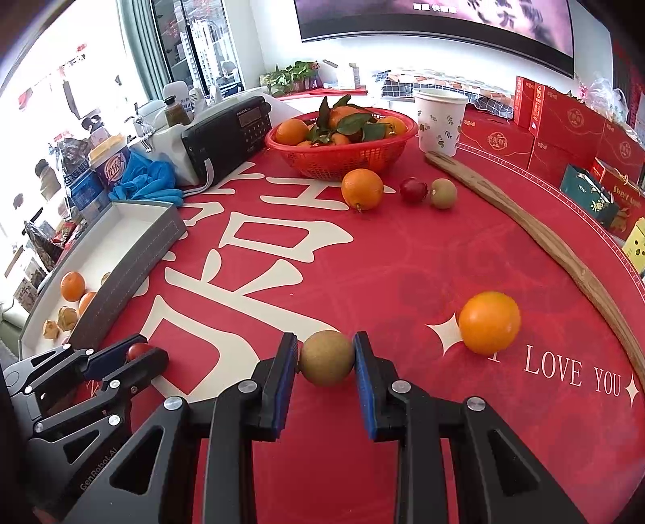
Next, the distance between point <439, 298> and point <320, 256>. Answer in cm.
=> about 8.9cm
Estimate depth: point <439, 298>. Answer in cm.
=> about 14.5cm
Find the distance between point <320, 256> and the camera. Answer in cm.
=> about 18.2cm
Compared to point <239, 186>, how much farther from the lens is point <501, 155>, in cm?
=> about 61.1cm
Of point <186, 406> and point <207, 180>, which lies nearer to the camera?
=> point <186, 406>
Can you tell how far point <528, 335> is from the camera, in cm?
=> about 11.5cm
Calculate the distance from point <501, 155> to point <528, 335>. Answer in cm.
=> about 124.2cm
